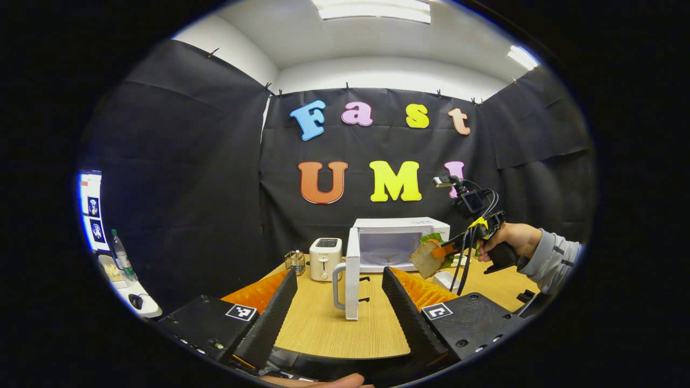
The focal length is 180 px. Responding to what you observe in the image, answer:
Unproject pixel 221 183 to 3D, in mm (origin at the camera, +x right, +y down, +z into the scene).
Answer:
(-627, -78, 733)

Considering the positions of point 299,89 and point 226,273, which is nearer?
point 226,273

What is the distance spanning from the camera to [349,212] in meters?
1.045

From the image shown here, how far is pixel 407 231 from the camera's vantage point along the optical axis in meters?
0.611

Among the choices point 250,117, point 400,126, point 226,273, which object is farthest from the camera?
point 400,126

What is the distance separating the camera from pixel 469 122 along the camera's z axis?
101.7cm

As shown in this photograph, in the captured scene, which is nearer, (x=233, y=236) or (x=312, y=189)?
(x=233, y=236)

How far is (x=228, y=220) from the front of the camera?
0.763 m

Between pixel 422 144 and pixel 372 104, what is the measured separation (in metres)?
0.498

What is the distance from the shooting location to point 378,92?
108.5 centimetres

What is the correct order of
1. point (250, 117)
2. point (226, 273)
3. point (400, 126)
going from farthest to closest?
1. point (400, 126)
2. point (250, 117)
3. point (226, 273)

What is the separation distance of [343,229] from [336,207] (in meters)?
0.157

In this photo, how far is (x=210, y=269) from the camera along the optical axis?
60.4 centimetres

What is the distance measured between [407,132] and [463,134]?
0.494 meters

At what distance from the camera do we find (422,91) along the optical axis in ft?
3.604

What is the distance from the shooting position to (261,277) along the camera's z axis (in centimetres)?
89.8

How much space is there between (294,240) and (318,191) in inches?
15.09

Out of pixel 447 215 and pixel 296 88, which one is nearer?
pixel 447 215

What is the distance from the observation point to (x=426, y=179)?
1.039 metres

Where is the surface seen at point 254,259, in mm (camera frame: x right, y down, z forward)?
(-533, 431, 882)

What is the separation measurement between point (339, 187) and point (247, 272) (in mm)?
831

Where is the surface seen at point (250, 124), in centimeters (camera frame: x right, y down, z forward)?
(-58.7, -52.3, 89.1)

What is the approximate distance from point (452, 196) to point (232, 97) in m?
1.596
